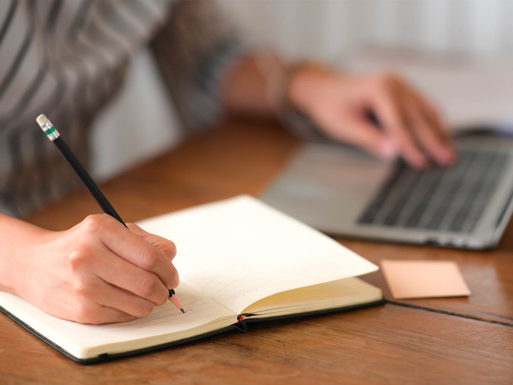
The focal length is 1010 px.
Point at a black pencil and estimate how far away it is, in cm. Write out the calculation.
Pixel: (87, 181)
Edges: (39, 116), (183, 311)
Size in pixels = √((183 − 39)² + (311 − 116)²) = 242 px
Physical size ≈ 16.1 cm
Distance = focal length × physical size ÷ size in pixels = 1010 × 16.1 ÷ 242 = 67.2 cm
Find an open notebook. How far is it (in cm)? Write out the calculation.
Pixel: (217, 280)
Edges: (19, 323), (367, 261)
Size in pixels = √((367 − 19)² + (323 − 261)²) = 353 px
Physical size ≈ 24.7 cm
Distance = focal length × physical size ÷ size in pixels = 1010 × 24.7 ÷ 353 = 70.7 cm
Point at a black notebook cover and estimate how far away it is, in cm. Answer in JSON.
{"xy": [176, 343], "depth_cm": 65.8}
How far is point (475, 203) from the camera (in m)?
0.895
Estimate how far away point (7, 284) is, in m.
0.691
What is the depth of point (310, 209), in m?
0.898
